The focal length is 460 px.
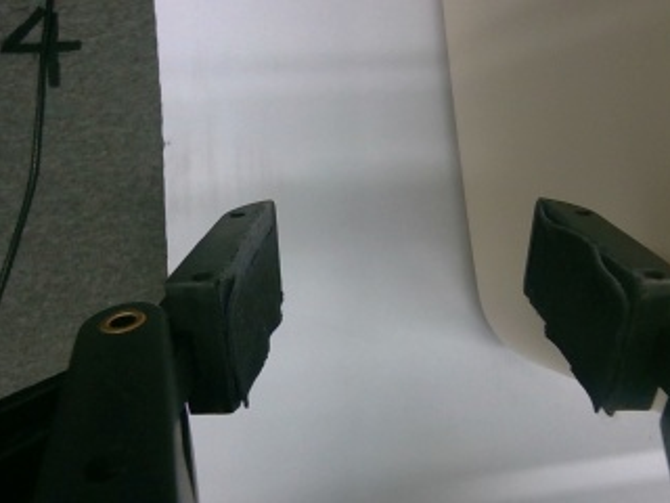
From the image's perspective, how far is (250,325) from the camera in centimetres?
8.8

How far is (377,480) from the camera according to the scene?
191 millimetres

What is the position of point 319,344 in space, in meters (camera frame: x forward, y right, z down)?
(0.197, -0.006, 0.040)

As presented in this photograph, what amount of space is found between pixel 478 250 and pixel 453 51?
0.09 metres

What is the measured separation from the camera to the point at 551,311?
9.5 centimetres

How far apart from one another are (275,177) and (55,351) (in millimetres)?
805

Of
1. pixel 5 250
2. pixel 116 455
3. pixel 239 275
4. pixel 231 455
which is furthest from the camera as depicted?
pixel 5 250

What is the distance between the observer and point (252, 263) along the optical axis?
90 mm

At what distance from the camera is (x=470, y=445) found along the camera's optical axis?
0.637ft

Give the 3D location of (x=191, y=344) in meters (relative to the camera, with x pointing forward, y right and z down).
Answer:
(0.079, -0.024, 0.016)

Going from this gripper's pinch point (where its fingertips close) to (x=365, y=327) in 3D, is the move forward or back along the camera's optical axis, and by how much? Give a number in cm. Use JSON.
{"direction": "forward", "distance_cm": 8.8}

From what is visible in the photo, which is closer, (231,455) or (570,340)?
(570,340)

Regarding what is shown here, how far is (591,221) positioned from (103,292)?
887 millimetres

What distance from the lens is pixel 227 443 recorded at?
19.1cm

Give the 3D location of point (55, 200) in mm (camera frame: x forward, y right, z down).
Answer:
(860, -502, -93)

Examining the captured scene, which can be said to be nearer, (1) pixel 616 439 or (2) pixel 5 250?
(1) pixel 616 439

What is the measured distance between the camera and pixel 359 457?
0.19 metres

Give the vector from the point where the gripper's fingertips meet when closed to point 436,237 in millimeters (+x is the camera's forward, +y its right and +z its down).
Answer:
(93, 27, -8)

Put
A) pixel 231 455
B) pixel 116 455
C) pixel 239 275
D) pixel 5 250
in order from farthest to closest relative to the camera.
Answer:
pixel 5 250, pixel 231 455, pixel 239 275, pixel 116 455

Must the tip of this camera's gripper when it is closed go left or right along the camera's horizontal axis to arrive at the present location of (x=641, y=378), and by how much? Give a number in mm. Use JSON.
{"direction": "right", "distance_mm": 34}

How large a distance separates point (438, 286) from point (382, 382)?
4.9 cm

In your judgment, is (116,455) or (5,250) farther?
(5,250)

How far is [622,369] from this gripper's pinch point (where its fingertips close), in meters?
0.05

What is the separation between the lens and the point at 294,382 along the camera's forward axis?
0.20m

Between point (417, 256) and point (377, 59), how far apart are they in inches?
3.69

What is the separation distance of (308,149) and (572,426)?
0.565ft

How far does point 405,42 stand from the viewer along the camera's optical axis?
21.2cm
